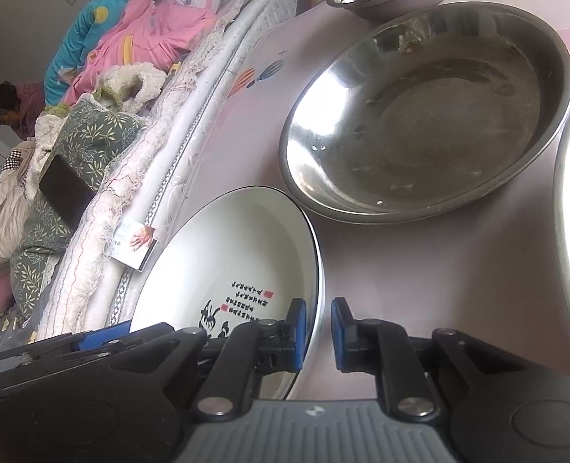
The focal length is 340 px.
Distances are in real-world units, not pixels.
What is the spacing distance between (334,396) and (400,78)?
0.743ft

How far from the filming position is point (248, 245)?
20.6 cm

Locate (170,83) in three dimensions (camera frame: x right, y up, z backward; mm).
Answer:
(-227, 285, -592)

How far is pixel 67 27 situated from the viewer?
1873mm

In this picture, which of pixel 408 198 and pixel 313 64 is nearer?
pixel 408 198

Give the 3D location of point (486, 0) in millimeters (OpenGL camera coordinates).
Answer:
(183, 219, -223)

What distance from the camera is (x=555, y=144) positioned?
0.13 meters

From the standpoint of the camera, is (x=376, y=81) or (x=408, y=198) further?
(x=376, y=81)

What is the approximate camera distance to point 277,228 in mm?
188

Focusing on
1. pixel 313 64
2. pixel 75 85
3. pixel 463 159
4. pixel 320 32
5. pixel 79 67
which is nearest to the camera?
pixel 463 159

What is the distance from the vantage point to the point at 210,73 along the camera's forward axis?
619mm

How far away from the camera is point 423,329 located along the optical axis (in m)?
0.14

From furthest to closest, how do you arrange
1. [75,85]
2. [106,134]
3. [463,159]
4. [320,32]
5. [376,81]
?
[75,85]
[106,134]
[320,32]
[376,81]
[463,159]

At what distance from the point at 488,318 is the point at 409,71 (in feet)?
0.64

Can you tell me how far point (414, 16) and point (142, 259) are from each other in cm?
40.1

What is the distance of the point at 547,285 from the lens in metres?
0.11

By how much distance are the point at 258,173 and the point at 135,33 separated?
2.370 ft

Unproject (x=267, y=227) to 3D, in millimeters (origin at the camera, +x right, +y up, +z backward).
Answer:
(-10, 2, -193)

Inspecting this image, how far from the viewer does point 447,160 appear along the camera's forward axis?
177 millimetres

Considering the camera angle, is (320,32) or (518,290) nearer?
(518,290)

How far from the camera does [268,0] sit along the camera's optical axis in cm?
85.0

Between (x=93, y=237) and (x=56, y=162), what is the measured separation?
262 millimetres
